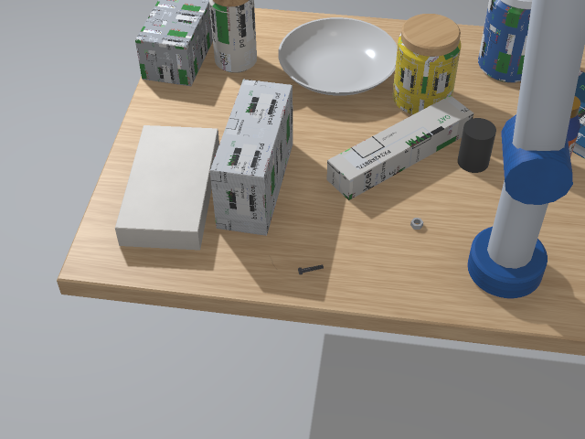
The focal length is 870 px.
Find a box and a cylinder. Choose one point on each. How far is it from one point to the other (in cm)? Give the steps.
Box: pixel (168, 188), depth ≈ 102.9 cm
Cylinder: pixel (476, 144), depth ≈ 105.3 cm
Gap in the image plane ≈ 37.4 cm
Depth gap = 105.3 − 102.9 = 2.4 cm
Straight-line distance = √(gap in the image plane² + depth gap²) = √(37.4² + 2.4²) = 37.5 cm
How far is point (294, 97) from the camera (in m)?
1.19
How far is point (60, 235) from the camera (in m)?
1.84
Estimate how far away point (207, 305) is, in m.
0.98
